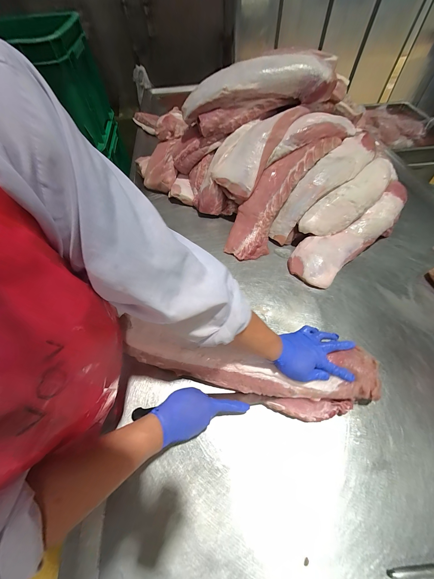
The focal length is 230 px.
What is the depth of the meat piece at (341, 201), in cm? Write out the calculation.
Edges: (300, 232), (391, 163)
Actual size ~ 35.0 cm
Size in the image = sqrt((391 - 300)**2 + (232 - 163)**2) = 114 px
Distance from the camera = focal length * actual size / size in the image = 230 * 35.0 / 114 = 70.6 cm
